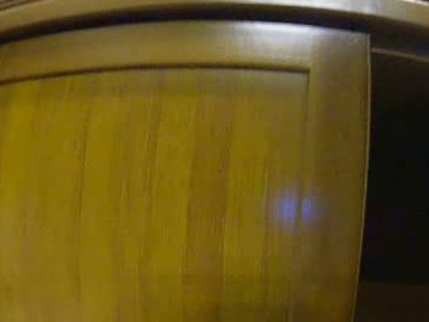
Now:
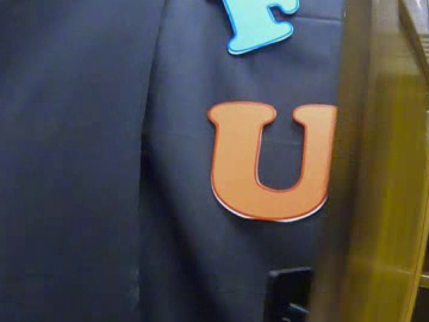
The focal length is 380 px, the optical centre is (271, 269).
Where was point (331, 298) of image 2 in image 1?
moved
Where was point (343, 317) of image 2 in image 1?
moved
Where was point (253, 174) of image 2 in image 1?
out of view
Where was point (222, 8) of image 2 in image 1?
out of view
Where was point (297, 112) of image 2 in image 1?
out of view
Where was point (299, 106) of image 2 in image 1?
out of view
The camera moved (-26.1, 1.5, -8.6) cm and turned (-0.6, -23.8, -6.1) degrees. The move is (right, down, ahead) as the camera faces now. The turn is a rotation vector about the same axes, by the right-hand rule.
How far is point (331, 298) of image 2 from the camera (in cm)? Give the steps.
Same point in image 1: it moved, so can't triangulate
Depth ≈ 12.1 cm
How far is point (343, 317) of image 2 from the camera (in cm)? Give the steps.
Same point in image 1: it moved, so can't triangulate
Depth ≈ 12.4 cm
